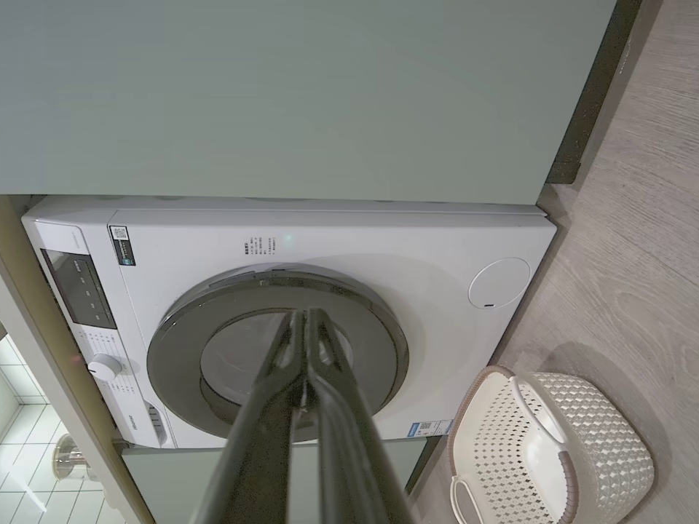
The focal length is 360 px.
Along the camera's viewing axis, the surface at [279, 274] is 54.1 cm out.
The distance between the lens and the surface at [577, 211] is 62.8 cm.
In camera coordinates, the surface at [634, 132] has a depth of 52.9 cm.
The distance from the camera to the surface at [396, 434] is 90.2 cm.
From the viewpoint of this photo, the surface at [263, 236] is 52.4 cm away.
The surface at [194, 206] sits 51.0 cm from the camera.
The distance from the surface at [263, 236] to the surface at [279, 274] is 6.3 cm.
